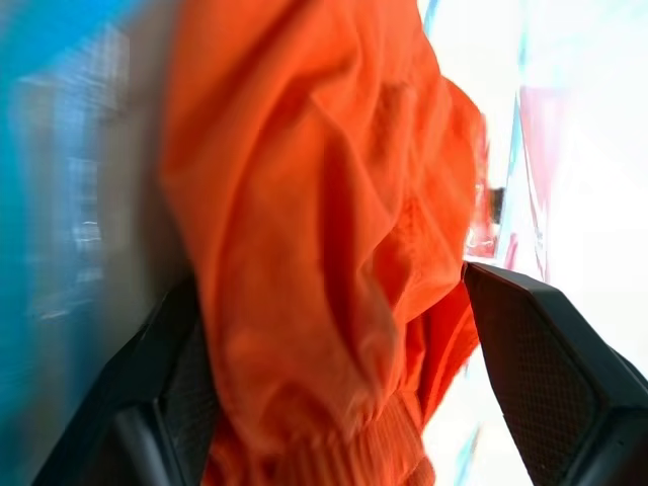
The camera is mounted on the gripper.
I want the depth gap: how far behind the surface at column 600, row 429 is the surface at column 385, row 356? Measure in centimetres. 2.5
At what distance from the camera does the surface at column 431, row 394 appear? Measure in centimetres. 12.4
Give me the range from the camera to the surface at column 338, row 190. Measure in centimetres. 7.9
What is the direct line distance between the surface at column 600, row 429 and the surface at column 326, row 137? Measure in centimetres. 6.5
I'd like the distance from the camera to the surface at column 326, row 137. Measure in centimetres. 7.8
